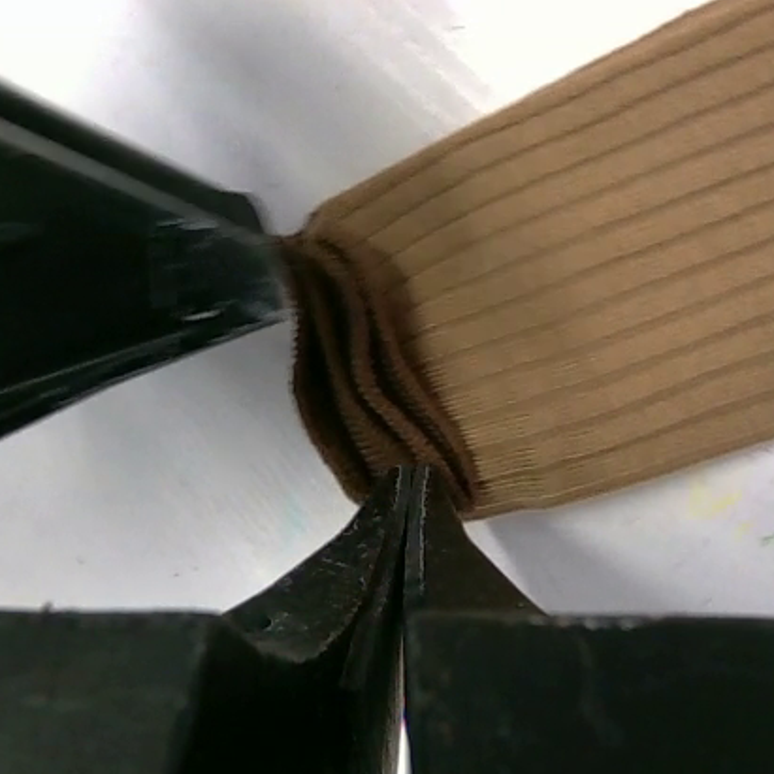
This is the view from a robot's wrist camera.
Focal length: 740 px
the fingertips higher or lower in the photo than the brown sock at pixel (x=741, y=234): lower
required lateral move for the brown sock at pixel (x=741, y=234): right
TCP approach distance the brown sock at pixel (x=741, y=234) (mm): 27
